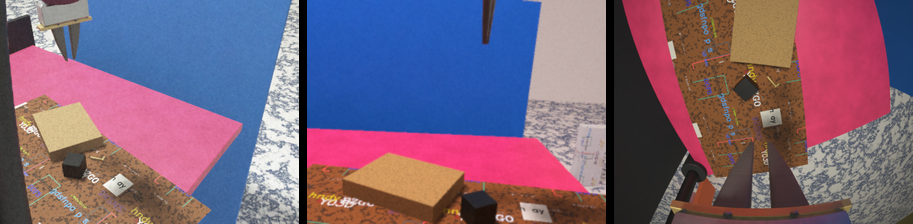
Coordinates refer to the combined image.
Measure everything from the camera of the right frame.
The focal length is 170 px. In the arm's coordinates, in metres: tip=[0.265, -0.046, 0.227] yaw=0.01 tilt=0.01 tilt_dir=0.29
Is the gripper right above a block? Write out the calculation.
Block: pixel (746, 88)
Going straight down, the gripper lands at: (758, 77)
Gap right in the image ≈ -0.029 m
Gap up in the image ≈ -0.015 m
Image right, in the arm's axes = (cos(yaw), sin(yaw)) = (cos(0.01), sin(0.01)) = (1.000, 0.010)
Image up, in the arm's axes = (-sin(yaw), cos(yaw)) = (-0.010, 1.000)
Move = gap right × image right + gap up × image up = -0.029 × (1.000, 0.010) + (-0.015) × (-0.010, 1.000) = (-0.029, -0.015) m
Goal = tip + move = (0.265, -0.046) + (-0.029, -0.015) = (0.236, -0.061) m
Distance to move = √((-0.029)² + (-0.015)²) = 0.033 m
Lined up (within 0.02 m)? 0.033 ≥ 0.02, so no
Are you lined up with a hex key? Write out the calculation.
Hex key: pixel (773, 82)
Going straight down, the gripper lands at: (758, 77)
Gap right in the image ≈ 0.035 m
Gap up in the image ≈ -0.011 m
Image right, in the arm's axes = (cos(yaw), sin(yaw)) = (cos(0.01), sin(0.01)) = (1.000, 0.010)
Image up, in the arm's axes = (-sin(yaw), cos(yaw)) = (-0.010, 1.000)
Move = gap right × image right + gap up × image up = 0.035 × (1.000, 0.010) + (-0.011) × (-0.010, 1.000) = (0.035, -0.011) m
Goal = tip + move = (0.265, -0.046) + (0.035, -0.011) = (0.300, -0.057) m
Distance to move = √(0.035² + (-0.011)²) = 0.037 m
Lined up (within 0.02 m)? 0.037 ≥ 0.02, so no
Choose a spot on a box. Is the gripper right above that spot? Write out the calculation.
Box: pixel (764, 25)
Going straight down, the gripper lands at: (758, 77)
Gap right in the image ≈ 0.014 m
Gap up in the image ≈ 0.123 m
Image right, in the arm's axes = (cos(yaw), sin(yaw)) = (cos(0.01), sin(0.01)) = (1.000, 0.010)
Image up, in the arm's axes = (-sin(yaw), cos(yaw)) = (-0.010, 1.000)
Move = gap right × image right + gap up × image up = 0.014 × (1.000, 0.010) + 0.123 × (-0.010, 1.000) = (0.013, 0.123) m
Goal = tip + move = (0.265, -0.046) + (0.013, 0.123) = (0.278, 0.077) m
Distance to move = √(0.013² + 0.123²) = 0.124 m
Lined up (within 0.02 m)? 0.124 ≥ 0.02, so no
